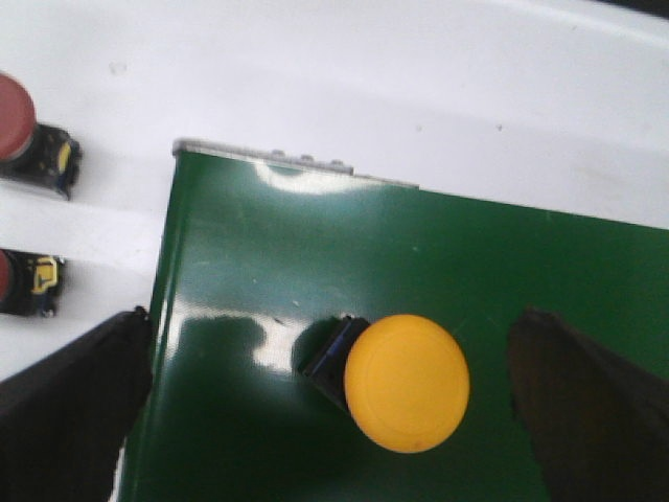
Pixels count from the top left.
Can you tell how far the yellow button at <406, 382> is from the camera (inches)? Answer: Close to 6.2in.
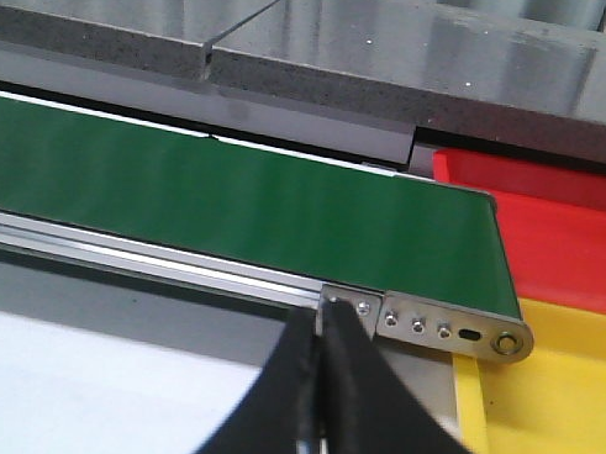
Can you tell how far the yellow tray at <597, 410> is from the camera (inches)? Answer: Close to 14.6in.
